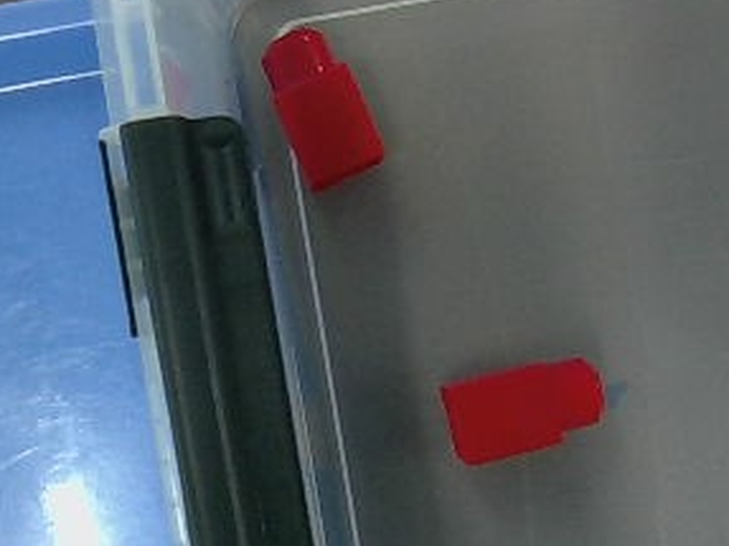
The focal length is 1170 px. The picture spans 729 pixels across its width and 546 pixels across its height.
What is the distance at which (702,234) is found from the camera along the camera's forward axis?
1.584ft

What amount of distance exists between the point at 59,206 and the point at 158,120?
18.3 cm

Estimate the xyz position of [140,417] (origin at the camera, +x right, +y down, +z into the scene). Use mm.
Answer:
(-91, 59, 470)

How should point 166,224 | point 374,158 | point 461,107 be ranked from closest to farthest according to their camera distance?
point 166,224 → point 374,158 → point 461,107

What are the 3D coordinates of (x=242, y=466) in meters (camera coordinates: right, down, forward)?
(-0.032, 0.051, 0.304)

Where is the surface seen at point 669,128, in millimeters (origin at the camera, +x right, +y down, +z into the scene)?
(120, -57, 484)

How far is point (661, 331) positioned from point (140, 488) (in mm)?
219

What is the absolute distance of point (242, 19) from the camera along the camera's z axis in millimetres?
481

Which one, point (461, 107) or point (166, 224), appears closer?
point (166, 224)

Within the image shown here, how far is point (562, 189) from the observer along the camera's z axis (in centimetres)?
48.1

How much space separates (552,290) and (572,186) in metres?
0.042

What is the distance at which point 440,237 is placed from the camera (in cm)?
47.9

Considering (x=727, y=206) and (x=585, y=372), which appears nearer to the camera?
(x=585, y=372)

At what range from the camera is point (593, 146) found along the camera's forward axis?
483 mm

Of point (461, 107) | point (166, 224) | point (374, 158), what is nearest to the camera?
point (166, 224)

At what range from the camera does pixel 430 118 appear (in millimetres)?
481

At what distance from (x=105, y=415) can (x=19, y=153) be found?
112 millimetres

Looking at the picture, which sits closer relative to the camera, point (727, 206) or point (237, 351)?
point (237, 351)

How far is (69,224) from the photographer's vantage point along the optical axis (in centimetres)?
47.2

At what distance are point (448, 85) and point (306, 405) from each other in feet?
0.461

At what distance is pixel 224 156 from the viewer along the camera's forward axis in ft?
1.036

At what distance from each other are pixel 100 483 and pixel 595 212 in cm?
22.8

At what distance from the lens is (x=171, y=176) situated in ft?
1.003
